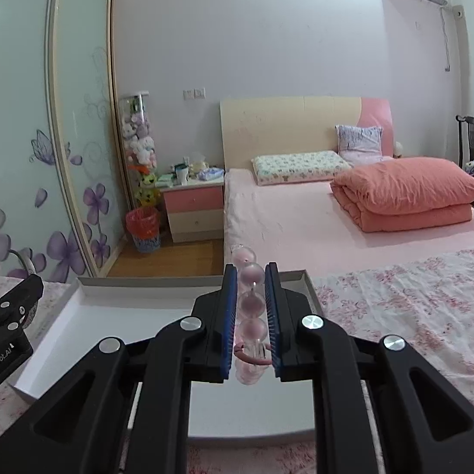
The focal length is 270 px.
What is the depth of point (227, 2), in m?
1.72
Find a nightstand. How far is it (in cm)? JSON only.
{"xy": [192, 206], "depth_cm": 191.1}
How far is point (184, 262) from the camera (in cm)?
175.2
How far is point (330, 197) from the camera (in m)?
1.46
